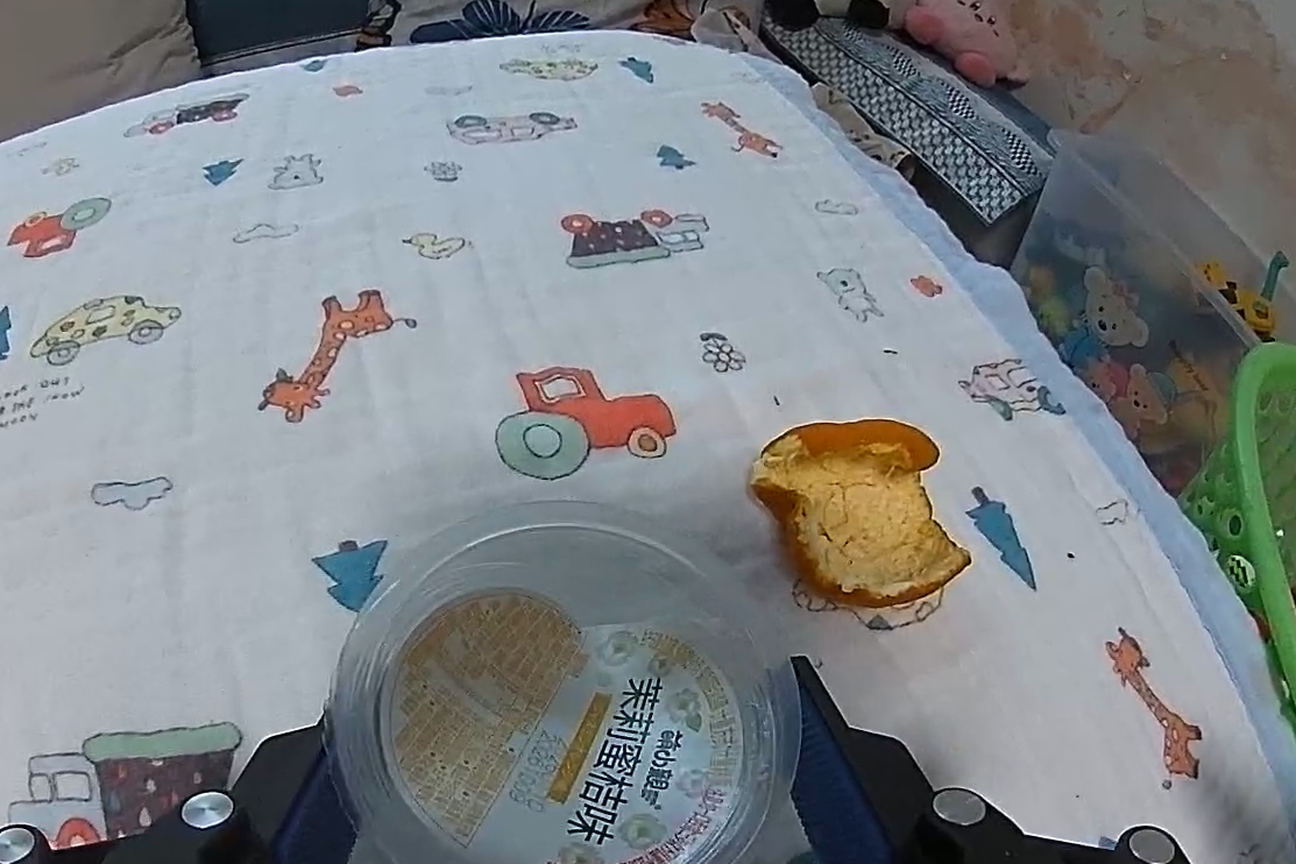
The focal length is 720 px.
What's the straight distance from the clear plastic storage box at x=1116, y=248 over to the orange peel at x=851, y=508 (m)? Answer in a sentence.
The direct distance between the clear plastic storage box at x=1116, y=248 and the orange peel at x=851, y=508 works out to 0.702 m.
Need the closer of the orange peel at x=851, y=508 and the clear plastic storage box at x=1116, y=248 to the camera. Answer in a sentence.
Depth-wise, of the orange peel at x=851, y=508 and the clear plastic storage box at x=1116, y=248, the nearer is the orange peel.
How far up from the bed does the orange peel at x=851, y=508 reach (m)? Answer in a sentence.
As it sits, the orange peel at x=851, y=508 is 0.023 m tall.
